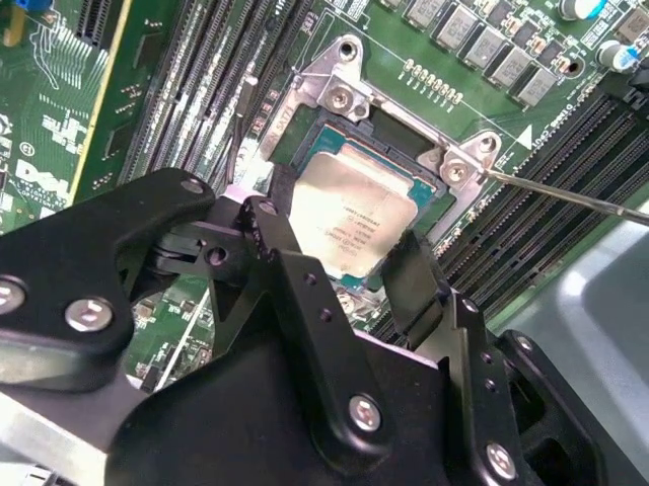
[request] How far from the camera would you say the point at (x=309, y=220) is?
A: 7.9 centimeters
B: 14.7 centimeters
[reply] B: 14.7 centimeters
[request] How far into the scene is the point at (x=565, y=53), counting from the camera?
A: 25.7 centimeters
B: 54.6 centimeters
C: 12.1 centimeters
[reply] C: 12.1 centimeters
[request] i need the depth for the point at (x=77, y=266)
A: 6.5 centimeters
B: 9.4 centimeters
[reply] A: 6.5 centimeters
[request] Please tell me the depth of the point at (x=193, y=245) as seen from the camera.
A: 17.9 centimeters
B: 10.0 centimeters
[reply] B: 10.0 centimeters
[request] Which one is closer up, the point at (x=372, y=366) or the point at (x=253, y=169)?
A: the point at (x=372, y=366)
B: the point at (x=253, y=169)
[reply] A: the point at (x=372, y=366)
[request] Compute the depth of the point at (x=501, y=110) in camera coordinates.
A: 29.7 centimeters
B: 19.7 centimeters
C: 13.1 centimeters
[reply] C: 13.1 centimeters
